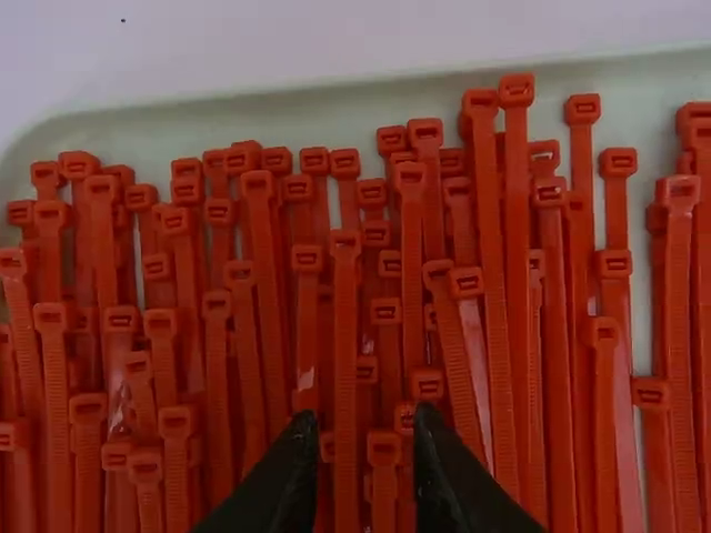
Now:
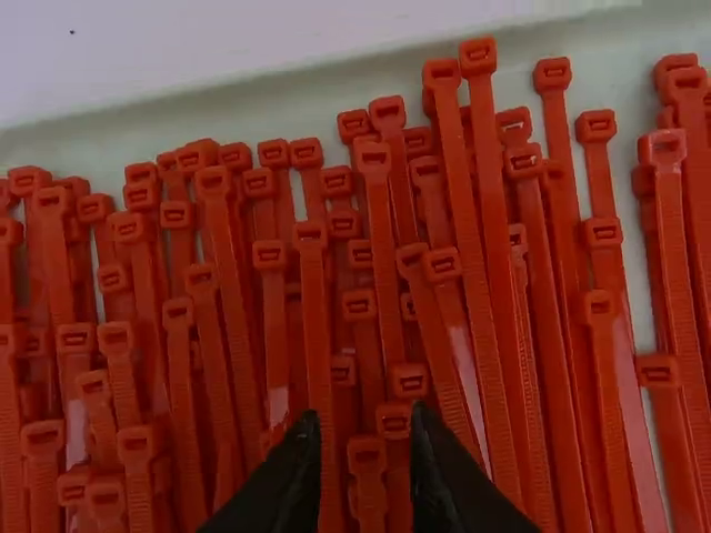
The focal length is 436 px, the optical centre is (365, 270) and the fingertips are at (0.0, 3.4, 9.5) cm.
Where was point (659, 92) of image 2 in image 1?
[680, 137]
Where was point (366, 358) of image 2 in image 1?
[388, 359]
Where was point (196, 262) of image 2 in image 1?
[234, 257]
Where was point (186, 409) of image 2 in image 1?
[220, 393]
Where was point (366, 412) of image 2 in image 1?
[385, 408]
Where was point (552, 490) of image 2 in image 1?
[546, 490]
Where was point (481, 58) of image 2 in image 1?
[519, 93]
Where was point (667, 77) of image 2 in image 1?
[689, 124]
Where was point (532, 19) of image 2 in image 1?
[569, 56]
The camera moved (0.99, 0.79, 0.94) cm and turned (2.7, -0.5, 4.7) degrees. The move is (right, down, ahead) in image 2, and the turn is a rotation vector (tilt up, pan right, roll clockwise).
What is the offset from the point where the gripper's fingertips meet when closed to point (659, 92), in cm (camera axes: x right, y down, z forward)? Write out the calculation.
Same point in image 1: (680, 137)
Lens distortion: small
Corrected for the turn = (680, 137) rotated by (-2.7, 0.5, -4.7) degrees = (670, 133)
Shift in y = 133 − 92 = 41 px
Pixels from centre = 133 − 270 = -137 px
Depth = (focal length × move down − pixels from centre × move ahead) ÷ shift = (436 × 0.79 − (-137) × 0.94) ÷ 41 = (344.44 − (-128.78)) ÷ 41 = 473.22 ÷ 41 = 11.5 cm
Right of the camera ≈ 7.9 cm
Down from the camera ≈ -4.8 cm
From the fingertips = (right, down, depth) − fingertips = (7.9, -4.8, 11.5) − (0.0, 3.4, 9.5) = (7.9, -8.2, 2.0) cm
Is that point where the fingertips would close? no
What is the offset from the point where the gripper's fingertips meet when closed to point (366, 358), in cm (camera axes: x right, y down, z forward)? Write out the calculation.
Same point in image 1: (388, 359)
Lens distortion: small
Corrected for the turn = (388, 359) rotated by (-2.7, 0.5, -4.7) degrees = (400, 378)
Shift in x = 400 − 366 = 34 px
Pixels from centre = 400 − 365 = 35 px
Depth = (focal length × move right − pixels from centre × move ahead) ÷ shift = (436 × 0.99 − 35 × 0.94) ÷ 34 = (431.64 − 32.9) ÷ 34 = 398.74 ÷ 34 = 11.7 cm
Right of the camera = (x − centre x) × depth ÷ focal length = (366 − 365) × 11.7 ÷ 436 = 0.0 cm
Down from the camera = (y − centre y) × depth ÷ focal length = (358 − 270) × 11.7 ÷ 436 = 2.4 cm
From the fingertips = (right, down, depth) − fingertips = (0.0, 2.4, 11.7) − (0.0, 3.4, 9.5) = (0.0, -1.0, 2.2) cm
Is that point where the fingertips would close? no
